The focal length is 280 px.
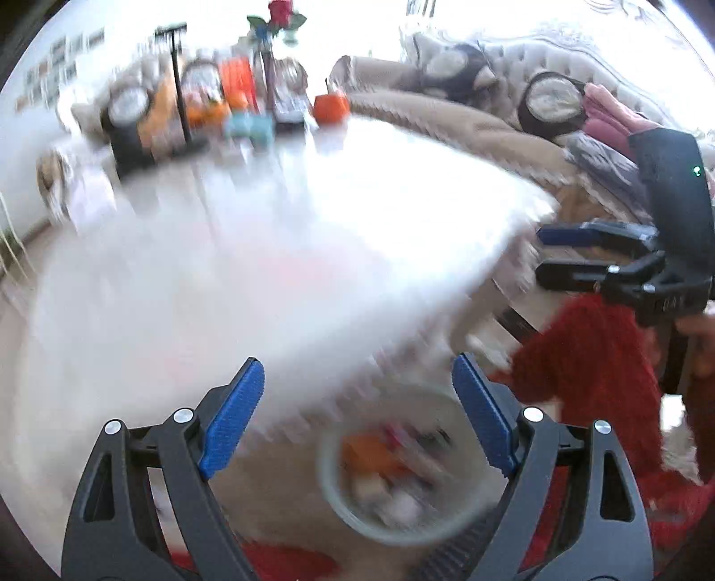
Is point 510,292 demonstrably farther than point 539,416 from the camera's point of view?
Yes

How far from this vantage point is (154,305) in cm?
17.8

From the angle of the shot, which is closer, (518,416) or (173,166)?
(518,416)

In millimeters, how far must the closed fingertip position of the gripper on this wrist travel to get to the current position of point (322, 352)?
35

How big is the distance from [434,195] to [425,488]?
43.6 cm

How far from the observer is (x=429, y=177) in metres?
0.336

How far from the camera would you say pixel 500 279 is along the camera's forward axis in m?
0.430

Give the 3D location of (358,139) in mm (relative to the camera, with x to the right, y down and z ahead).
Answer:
(3, -285, 461)

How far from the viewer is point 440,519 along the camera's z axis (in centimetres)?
28.7

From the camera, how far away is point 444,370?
2.194 feet

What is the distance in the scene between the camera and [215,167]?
386mm

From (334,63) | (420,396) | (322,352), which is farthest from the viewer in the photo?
(334,63)

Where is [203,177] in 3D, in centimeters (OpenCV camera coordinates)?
(-24.1, -17.9, 35.6)

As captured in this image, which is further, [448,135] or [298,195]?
[448,135]

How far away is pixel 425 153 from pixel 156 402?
47.5 centimetres

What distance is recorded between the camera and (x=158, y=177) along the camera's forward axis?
390 millimetres

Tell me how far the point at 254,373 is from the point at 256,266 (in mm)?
126

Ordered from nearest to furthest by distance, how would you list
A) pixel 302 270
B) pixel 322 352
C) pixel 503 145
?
pixel 322 352 < pixel 302 270 < pixel 503 145

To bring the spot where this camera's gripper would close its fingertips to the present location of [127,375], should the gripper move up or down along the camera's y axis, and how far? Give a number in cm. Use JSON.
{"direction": "down", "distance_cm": 2.4}

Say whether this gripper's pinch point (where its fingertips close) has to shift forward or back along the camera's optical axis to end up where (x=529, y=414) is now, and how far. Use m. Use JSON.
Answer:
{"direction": "back", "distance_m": 0.063}

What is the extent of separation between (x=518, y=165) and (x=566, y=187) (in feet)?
0.591

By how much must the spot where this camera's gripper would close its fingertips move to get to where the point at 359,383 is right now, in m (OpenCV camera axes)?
(0.002, 0.023, 0.035)

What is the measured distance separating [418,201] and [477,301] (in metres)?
0.306

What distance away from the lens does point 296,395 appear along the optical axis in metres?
0.150

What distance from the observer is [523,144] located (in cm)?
67.2

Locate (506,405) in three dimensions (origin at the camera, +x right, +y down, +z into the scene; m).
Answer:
(0.048, 0.037, 0.074)

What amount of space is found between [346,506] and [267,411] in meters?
0.263
